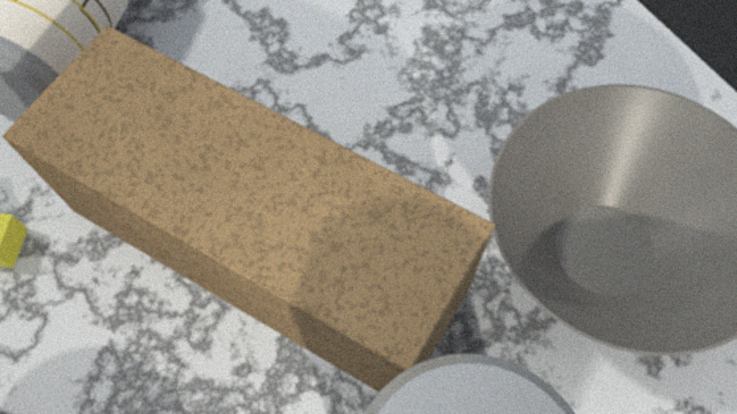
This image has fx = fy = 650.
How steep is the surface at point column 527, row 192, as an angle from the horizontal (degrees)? 48
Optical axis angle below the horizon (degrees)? 63
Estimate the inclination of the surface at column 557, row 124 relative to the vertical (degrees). 39
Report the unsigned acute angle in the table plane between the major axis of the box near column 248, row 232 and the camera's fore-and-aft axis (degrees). 58
